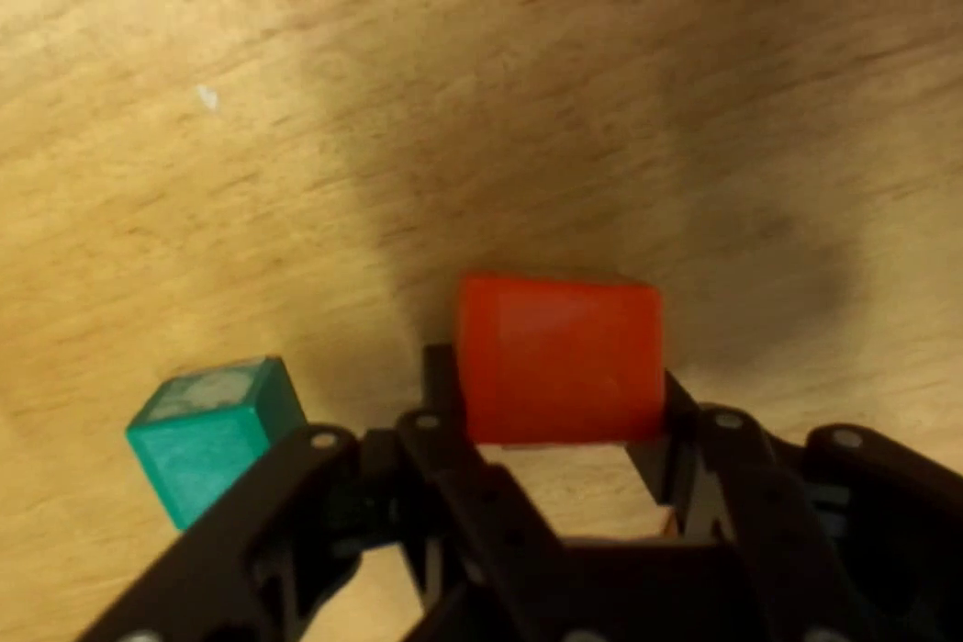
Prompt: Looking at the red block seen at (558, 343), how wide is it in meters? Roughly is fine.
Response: around 0.04 m

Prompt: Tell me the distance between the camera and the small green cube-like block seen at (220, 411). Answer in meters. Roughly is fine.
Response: around 0.15 m

